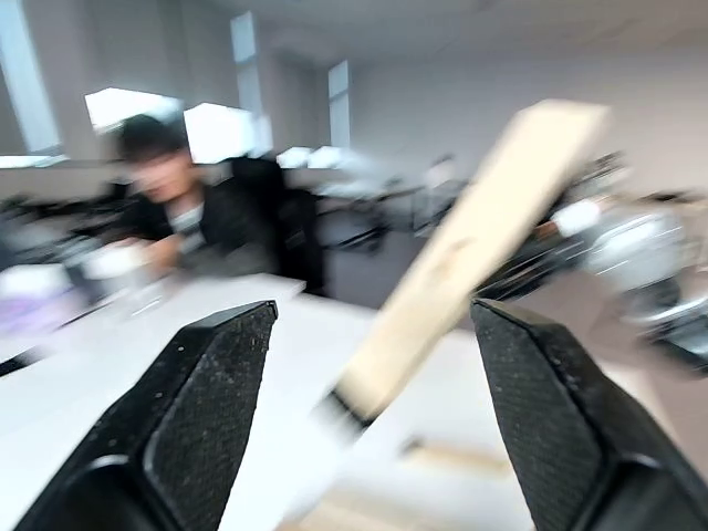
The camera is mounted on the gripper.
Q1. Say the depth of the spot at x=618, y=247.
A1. ~10.0 in.

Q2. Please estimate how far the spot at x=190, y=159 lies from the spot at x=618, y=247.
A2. ~40.2 in.

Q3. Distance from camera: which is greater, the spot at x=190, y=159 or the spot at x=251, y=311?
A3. The spot at x=190, y=159.

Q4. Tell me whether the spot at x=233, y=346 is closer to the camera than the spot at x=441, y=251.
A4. Yes.

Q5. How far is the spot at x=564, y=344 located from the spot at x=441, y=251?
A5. ~5.1 in.

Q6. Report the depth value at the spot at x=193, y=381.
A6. ~2.3 in.

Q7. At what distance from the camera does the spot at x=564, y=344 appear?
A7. ~2.5 in.

